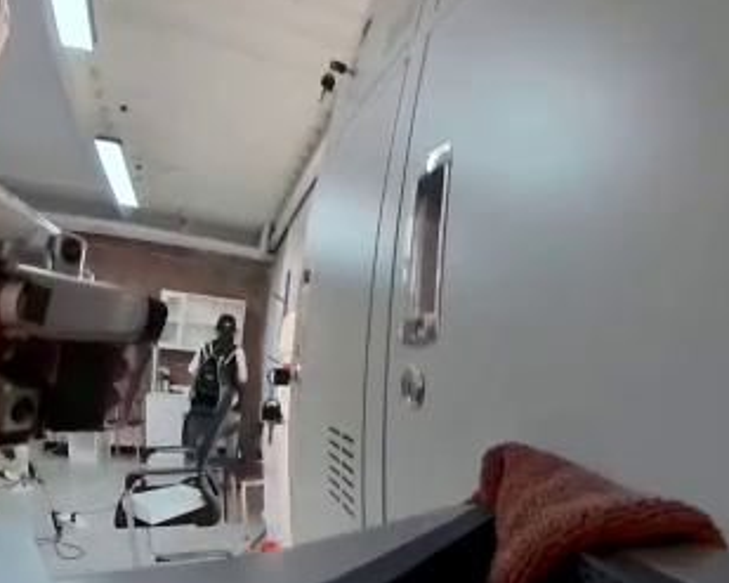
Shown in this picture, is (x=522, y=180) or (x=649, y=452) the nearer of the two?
(x=649, y=452)

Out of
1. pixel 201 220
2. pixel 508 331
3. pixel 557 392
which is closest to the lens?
pixel 557 392

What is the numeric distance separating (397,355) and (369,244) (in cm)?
10.5

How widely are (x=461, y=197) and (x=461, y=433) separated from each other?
109 mm

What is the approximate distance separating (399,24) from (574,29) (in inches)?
12.66

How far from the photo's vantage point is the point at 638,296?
2.89 inches

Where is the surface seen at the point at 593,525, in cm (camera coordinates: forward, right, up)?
(5.9, 4.8, -5.4)

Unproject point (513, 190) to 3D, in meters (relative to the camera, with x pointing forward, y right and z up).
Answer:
(0.132, 0.056, 0.042)

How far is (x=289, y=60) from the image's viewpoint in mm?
2252

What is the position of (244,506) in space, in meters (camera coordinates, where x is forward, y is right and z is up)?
(2.423, -0.950, -1.464)

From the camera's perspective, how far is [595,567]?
5.1 centimetres

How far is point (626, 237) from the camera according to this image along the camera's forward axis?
80mm

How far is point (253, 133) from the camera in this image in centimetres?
307.3

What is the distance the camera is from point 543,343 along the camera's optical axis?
0.103 m

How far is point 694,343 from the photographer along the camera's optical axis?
0.057 metres

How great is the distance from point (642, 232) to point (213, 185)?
4.334m

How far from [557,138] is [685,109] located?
4.9 cm

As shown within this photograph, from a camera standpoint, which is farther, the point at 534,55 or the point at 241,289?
the point at 241,289

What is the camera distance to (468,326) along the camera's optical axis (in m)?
0.143

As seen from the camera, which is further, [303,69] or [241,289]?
[241,289]

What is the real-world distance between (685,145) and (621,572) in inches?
4.24

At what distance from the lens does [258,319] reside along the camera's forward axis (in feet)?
15.790

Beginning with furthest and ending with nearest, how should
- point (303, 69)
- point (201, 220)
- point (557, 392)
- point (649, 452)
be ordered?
point (201, 220) > point (303, 69) > point (557, 392) > point (649, 452)
